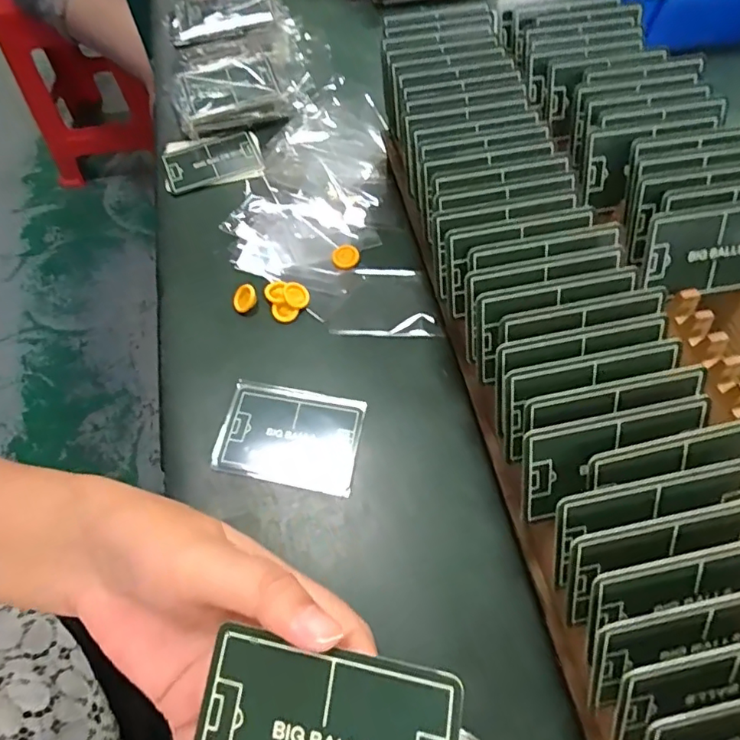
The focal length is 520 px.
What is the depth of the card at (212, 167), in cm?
46.9
